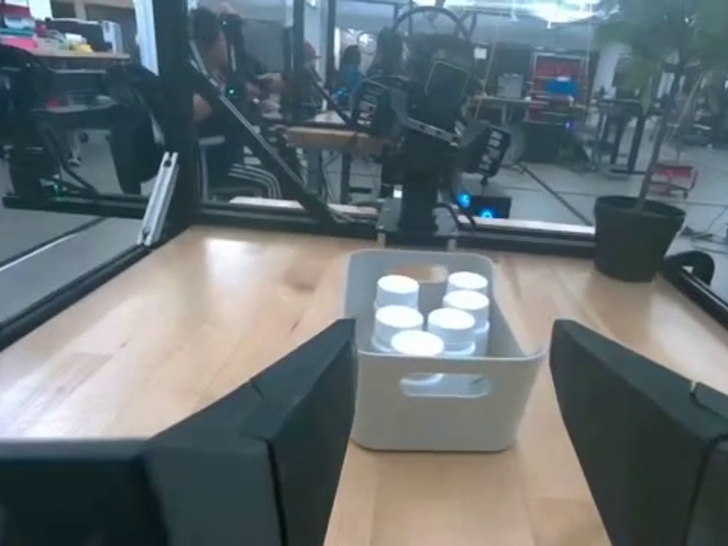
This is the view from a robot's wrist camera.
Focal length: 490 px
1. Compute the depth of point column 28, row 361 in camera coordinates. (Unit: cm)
42.9
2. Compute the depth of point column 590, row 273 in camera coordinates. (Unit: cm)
67.3
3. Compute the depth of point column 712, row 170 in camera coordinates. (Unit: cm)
423.3
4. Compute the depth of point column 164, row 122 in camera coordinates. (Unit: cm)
71.9
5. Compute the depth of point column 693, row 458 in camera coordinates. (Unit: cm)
5.8
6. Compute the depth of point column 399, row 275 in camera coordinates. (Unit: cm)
47.8
